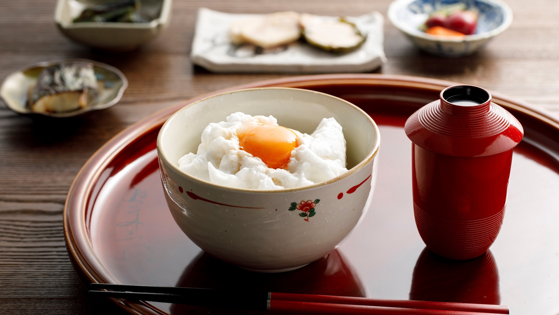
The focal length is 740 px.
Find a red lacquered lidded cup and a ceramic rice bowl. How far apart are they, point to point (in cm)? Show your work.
Red lacquered lidded cup: at (461, 169), depth ≈ 39.9 cm
Ceramic rice bowl: at (269, 210), depth ≈ 37.6 cm
Gap across the image ≈ 10.5 cm
Depth gap = 39.9 − 37.6 = 2.3 cm
Total distance = √(gap across the image² + depth gap²) = √(10.5² + 2.3²) = 10.7 cm
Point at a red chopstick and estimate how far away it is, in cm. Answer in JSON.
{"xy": [294, 300], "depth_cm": 38.3}
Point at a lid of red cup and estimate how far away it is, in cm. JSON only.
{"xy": [464, 124], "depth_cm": 39.1}
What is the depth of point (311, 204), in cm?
37.8
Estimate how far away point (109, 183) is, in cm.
49.8
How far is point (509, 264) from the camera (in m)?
0.421
